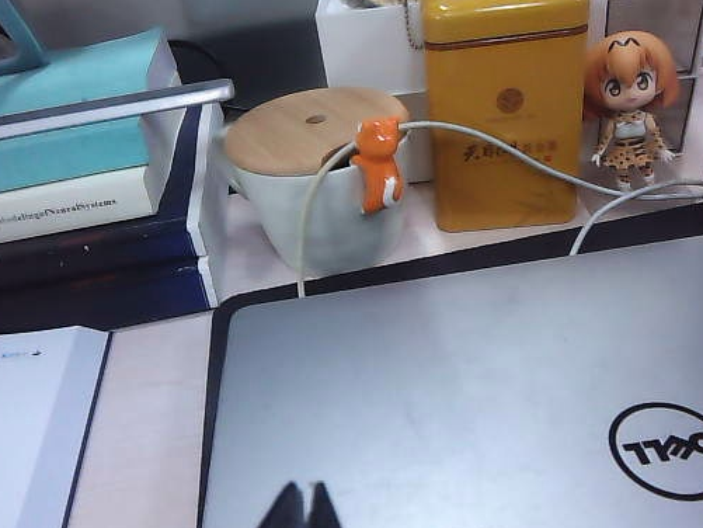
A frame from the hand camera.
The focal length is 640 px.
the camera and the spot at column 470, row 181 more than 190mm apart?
Yes
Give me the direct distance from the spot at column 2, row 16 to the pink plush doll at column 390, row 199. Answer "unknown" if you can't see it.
unknown
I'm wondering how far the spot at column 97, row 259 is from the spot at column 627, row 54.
In the real scene, the spot at column 627, row 54 and the spot at column 97, row 259 are separated by 306mm, point to point.
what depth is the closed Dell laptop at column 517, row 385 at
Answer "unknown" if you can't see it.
The closed Dell laptop at column 517, row 385 appears at a camera distance of 250mm.
